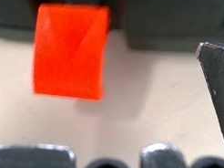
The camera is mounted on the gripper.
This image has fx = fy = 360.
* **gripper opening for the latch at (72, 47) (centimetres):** 2.8
